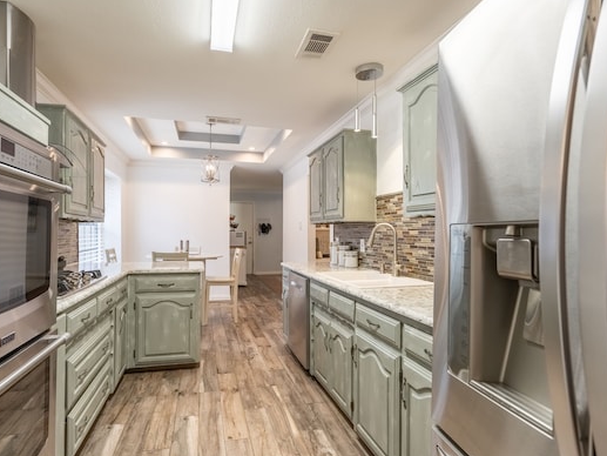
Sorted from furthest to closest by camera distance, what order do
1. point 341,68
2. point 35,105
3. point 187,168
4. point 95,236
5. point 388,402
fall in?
point 187,168 > point 95,236 > point 341,68 > point 35,105 > point 388,402

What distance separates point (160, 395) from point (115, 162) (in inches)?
151

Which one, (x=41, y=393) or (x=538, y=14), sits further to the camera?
(x=41, y=393)

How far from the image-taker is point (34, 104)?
77.7 inches

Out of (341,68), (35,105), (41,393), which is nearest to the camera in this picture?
(41,393)

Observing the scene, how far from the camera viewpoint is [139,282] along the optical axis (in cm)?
288

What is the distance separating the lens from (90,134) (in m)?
2.86

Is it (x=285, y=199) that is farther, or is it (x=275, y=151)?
(x=285, y=199)

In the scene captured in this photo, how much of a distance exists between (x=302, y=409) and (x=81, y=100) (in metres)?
3.32

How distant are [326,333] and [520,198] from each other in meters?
1.98

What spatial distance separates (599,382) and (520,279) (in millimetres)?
267

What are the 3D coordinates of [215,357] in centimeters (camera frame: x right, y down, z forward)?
(-86, 126, 337)

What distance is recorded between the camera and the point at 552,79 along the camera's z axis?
2.01 feet

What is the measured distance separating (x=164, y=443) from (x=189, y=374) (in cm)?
100

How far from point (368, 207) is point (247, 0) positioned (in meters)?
1.85

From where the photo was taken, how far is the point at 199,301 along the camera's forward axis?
3.03 metres

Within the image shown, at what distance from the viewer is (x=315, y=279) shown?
267cm

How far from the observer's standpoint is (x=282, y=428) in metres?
2.18

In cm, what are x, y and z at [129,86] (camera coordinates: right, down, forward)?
(-149, -121, 293)

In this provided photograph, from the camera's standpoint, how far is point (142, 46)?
90.3 inches

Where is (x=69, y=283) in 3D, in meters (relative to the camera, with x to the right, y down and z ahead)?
(-1.37, 0.33, 1.97)

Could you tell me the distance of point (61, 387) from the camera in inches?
59.8

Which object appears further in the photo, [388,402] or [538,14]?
[388,402]
